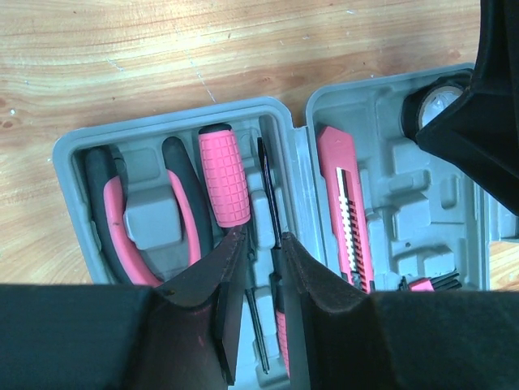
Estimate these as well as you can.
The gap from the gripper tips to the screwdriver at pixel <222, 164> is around 45 mm.
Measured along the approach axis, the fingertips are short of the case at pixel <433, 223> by 50 mm.
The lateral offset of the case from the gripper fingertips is 119 mm to the right.
